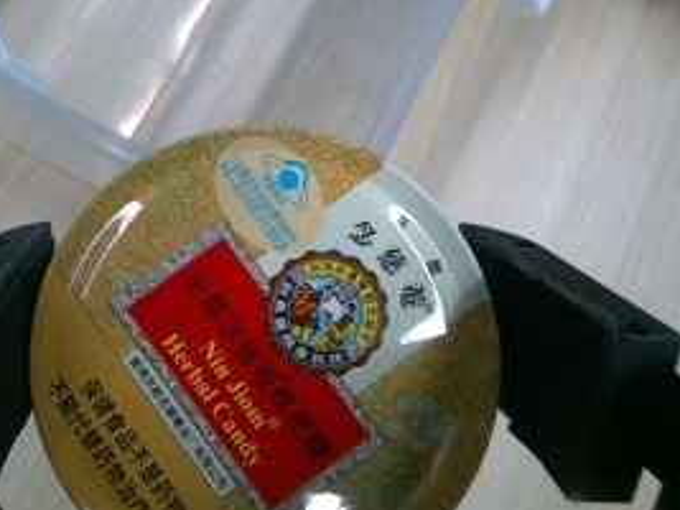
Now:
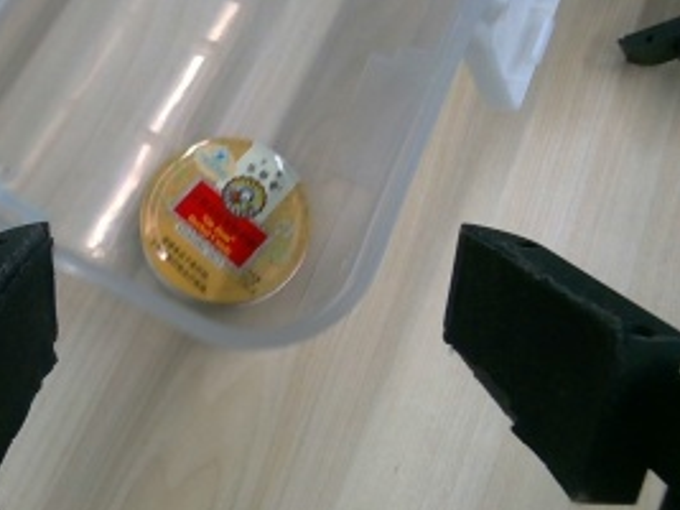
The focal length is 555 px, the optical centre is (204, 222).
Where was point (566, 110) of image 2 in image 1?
[588, 33]
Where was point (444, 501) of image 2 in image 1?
hidden
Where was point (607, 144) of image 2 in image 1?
[627, 68]
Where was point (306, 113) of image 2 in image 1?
[321, 26]
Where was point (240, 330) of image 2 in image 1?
hidden
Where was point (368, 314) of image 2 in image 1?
hidden
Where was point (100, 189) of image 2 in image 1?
[106, 95]
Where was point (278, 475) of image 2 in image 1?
hidden
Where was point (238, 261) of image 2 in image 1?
hidden
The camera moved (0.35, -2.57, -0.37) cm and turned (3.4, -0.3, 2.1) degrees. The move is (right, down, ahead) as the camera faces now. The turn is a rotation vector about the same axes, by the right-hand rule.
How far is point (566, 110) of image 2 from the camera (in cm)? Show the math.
In image 1: (588, 33)
Lens distortion: small
Without the rotation = (588, 33) rotated by (-3.4, 0.3, -2.1) degrees = (579, 55)
Shift in y = 55 - 110 = -55 px
Pixels from centre = 55 - 222 = -167 px
Depth = (focal length * move down - pixels from centre * move ahead) / shift = (555 * (-2.57) - (-167) * (-0.37)) / (-55) = (-1426.35 - 61.79) / (-55) = -1488.14 / (-55) = 27.1 cm
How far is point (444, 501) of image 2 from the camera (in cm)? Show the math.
In image 1: hidden, so can't triangulate
Depth ≈ 21.6 cm
